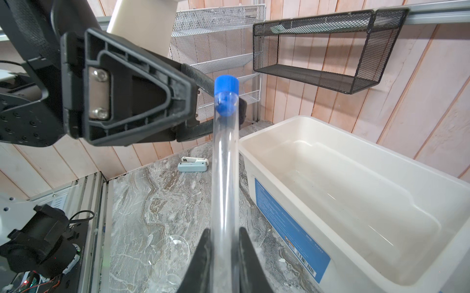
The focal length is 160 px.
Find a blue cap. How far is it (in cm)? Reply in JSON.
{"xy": [227, 83], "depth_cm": 9.5}
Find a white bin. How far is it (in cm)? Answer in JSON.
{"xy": [379, 234], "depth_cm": 35.0}
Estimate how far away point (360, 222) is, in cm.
37.5
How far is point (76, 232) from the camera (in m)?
0.434
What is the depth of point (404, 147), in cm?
40.2
